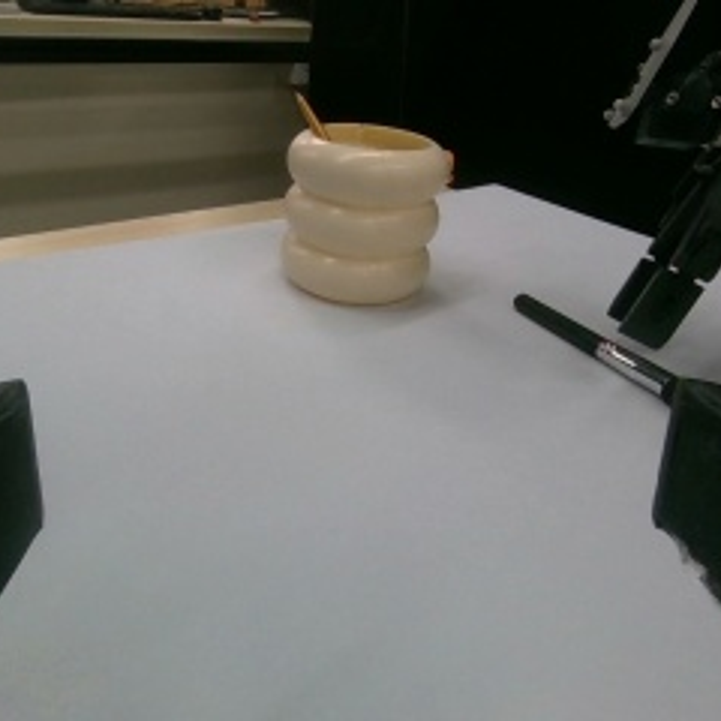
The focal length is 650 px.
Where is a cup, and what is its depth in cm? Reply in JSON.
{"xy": [371, 172], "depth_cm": 37.9}
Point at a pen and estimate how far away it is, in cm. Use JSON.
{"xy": [653, 380], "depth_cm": 35.6}
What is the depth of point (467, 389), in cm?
34.8
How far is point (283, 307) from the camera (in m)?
0.419
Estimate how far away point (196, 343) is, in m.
0.370
